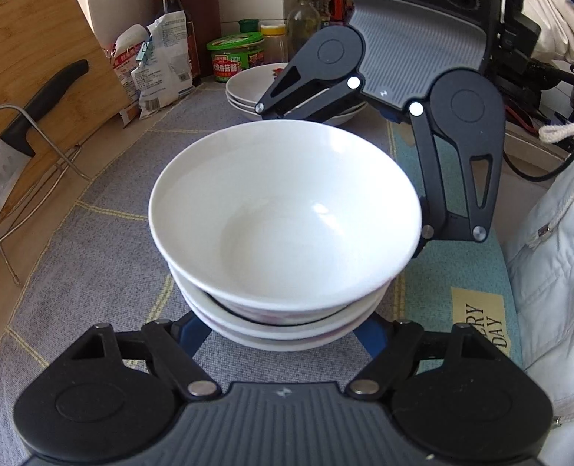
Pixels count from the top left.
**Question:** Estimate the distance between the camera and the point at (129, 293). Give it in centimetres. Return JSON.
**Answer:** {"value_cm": 17.2}

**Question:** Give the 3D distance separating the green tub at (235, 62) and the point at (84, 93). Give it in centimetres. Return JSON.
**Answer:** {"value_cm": 26.1}

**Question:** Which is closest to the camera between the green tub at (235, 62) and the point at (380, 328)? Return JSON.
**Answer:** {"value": "point at (380, 328)"}

